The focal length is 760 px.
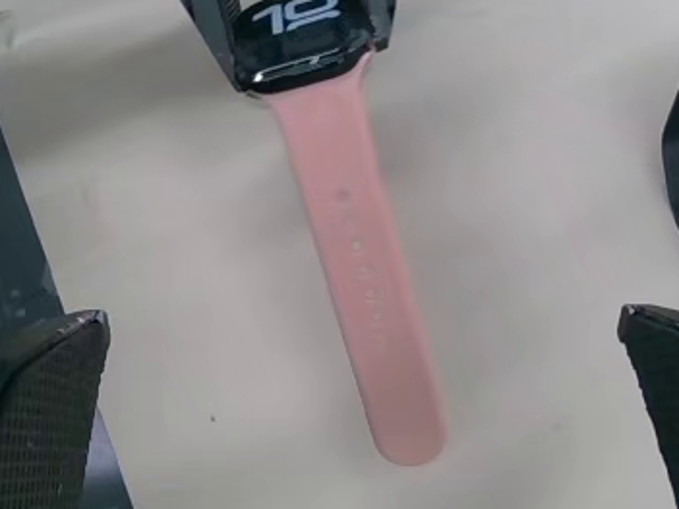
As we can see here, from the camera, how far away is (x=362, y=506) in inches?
9.71

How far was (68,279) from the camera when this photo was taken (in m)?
0.314

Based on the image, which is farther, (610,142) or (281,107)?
(610,142)

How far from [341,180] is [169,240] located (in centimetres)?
14.1

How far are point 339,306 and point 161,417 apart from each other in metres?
0.104

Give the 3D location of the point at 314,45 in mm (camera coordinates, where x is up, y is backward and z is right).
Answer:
(53, -196, -7)

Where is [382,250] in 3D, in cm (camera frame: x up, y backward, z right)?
(0.1, -20.2, 1.1)

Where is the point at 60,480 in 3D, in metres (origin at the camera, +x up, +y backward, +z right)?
(-0.025, -0.081, -0.030)

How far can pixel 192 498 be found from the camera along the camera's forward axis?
256 mm

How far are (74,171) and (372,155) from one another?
19.9cm

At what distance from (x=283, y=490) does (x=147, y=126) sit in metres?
0.187

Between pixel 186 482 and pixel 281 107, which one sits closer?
pixel 281 107

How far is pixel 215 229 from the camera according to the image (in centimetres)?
31.8

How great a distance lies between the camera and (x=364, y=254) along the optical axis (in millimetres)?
202

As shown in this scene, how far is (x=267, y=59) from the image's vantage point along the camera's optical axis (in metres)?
0.198

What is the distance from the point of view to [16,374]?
0.240 feet

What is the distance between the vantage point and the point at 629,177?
309 mm

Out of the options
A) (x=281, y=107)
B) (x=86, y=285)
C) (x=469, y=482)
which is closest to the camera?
(x=281, y=107)

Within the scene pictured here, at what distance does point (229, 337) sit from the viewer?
0.288 m

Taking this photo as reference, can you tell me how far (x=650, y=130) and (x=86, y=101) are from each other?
0.258 metres

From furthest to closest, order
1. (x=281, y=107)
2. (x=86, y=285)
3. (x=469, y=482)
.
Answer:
(x=86, y=285), (x=469, y=482), (x=281, y=107)

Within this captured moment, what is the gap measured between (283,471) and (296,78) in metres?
0.134
